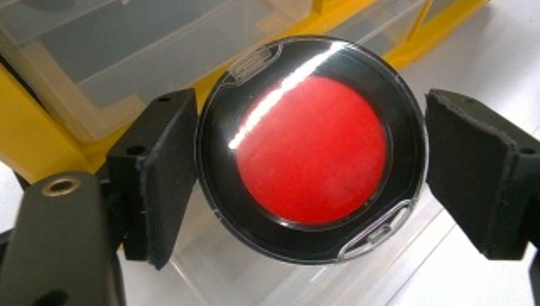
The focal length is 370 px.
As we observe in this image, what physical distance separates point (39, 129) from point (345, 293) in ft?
0.631

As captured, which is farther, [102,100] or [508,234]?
[102,100]

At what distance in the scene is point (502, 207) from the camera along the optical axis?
76 mm

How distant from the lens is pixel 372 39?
249mm

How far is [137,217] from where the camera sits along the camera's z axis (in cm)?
7.8

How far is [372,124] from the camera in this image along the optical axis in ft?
0.292

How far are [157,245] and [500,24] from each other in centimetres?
39.4

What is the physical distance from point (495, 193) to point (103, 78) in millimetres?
115

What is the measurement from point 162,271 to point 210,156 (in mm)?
172

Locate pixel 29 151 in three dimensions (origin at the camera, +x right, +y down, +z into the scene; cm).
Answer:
(-6.9, -0.1, 10.8)

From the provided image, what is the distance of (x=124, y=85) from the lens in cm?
12.6

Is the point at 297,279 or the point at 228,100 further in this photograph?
the point at 297,279

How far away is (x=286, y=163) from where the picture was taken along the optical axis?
8.8cm

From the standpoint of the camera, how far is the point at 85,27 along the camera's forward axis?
10.2cm

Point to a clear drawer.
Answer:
(292, 303)

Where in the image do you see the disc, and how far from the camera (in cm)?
(311, 151), 8.8 cm

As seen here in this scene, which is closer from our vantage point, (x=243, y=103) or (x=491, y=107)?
(x=243, y=103)

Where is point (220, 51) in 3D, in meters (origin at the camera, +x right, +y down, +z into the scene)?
(-0.020, -0.040, 0.147)

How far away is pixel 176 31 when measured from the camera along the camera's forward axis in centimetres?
12.5
